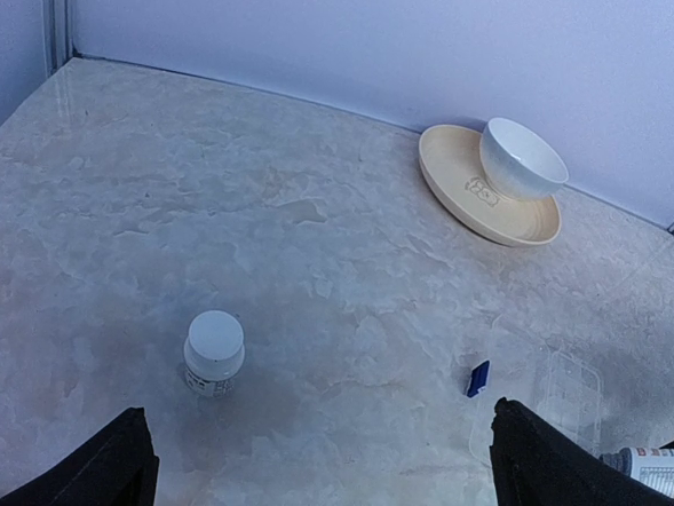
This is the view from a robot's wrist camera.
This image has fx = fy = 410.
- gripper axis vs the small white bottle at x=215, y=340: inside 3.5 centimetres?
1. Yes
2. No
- 2
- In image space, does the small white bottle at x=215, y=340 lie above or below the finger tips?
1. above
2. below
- 1
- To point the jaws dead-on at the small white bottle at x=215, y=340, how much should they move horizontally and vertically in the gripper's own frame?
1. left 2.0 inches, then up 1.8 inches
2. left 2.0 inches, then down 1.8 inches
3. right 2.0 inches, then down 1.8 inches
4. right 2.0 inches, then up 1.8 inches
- 2
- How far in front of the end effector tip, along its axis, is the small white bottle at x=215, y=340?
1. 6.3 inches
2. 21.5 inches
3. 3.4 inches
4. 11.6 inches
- 3
